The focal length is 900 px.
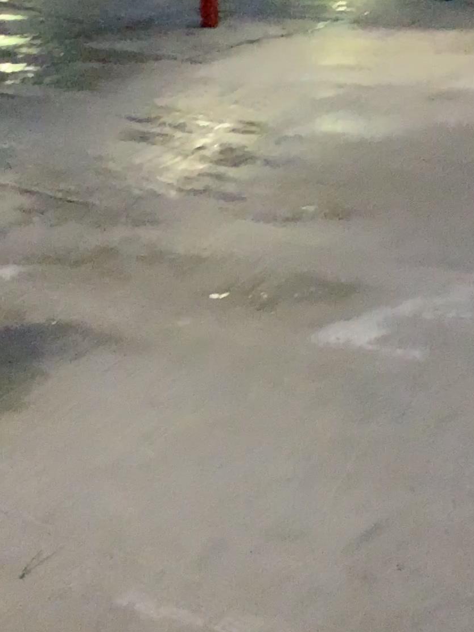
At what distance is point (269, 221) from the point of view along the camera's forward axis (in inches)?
178

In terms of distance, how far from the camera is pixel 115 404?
112 inches

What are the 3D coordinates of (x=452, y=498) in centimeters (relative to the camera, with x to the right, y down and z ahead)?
(58, 49, 239)

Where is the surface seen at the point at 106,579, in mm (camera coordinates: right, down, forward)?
(-302, 610, 2067)

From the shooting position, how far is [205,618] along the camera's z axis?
195 centimetres

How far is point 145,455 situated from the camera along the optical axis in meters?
2.57

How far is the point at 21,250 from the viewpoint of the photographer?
13.5 ft

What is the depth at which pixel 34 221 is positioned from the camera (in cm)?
443

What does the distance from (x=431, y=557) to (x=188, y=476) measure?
0.71 meters

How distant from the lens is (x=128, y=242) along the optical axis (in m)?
4.24

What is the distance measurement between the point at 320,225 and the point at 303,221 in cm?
10

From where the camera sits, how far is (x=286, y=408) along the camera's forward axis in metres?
2.85

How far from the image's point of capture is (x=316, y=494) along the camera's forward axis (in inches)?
94.6

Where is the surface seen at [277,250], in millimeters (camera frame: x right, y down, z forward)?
(189, -300, 4187)
